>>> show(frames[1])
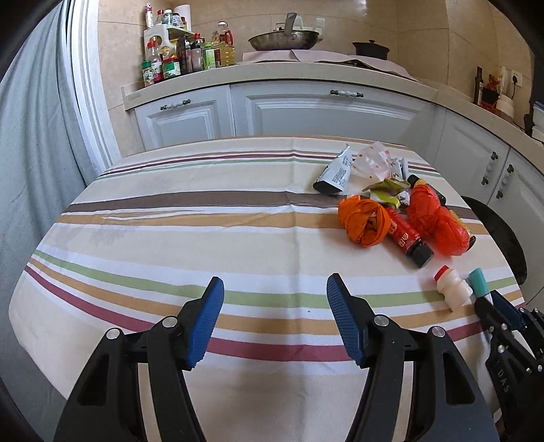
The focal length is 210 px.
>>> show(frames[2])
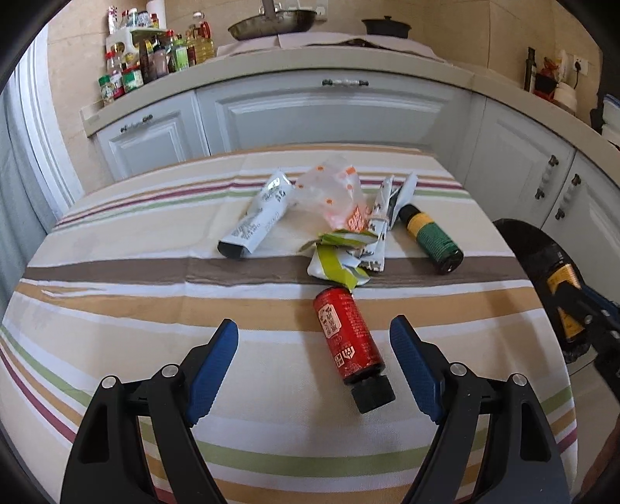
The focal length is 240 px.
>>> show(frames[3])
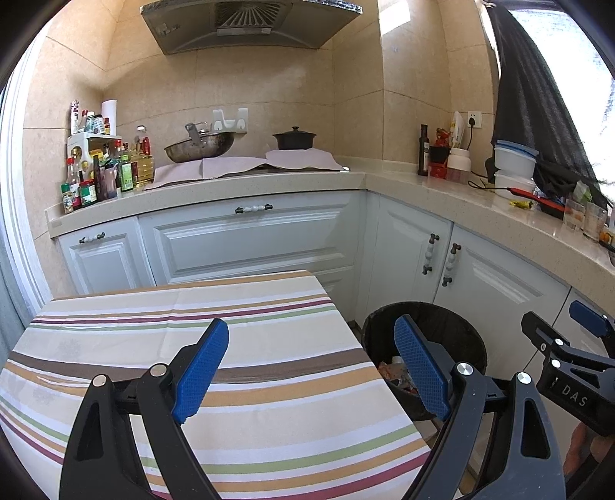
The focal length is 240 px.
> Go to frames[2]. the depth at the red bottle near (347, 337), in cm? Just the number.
11.4
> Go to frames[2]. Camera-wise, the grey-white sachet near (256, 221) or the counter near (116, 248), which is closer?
grey-white sachet
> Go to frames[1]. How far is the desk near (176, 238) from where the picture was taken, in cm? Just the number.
20.2
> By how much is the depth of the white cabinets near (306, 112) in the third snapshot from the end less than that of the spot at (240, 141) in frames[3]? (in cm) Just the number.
46.3
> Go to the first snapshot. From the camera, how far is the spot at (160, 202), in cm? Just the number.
25.4
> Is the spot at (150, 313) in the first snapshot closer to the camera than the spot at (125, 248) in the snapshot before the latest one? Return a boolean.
True
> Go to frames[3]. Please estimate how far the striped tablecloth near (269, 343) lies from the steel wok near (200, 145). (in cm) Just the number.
75.7
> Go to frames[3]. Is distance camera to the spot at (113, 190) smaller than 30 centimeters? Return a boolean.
False
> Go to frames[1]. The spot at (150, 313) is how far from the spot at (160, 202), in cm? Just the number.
16.5
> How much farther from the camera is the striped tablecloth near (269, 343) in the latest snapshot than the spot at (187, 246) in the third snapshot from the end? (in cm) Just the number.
13.0
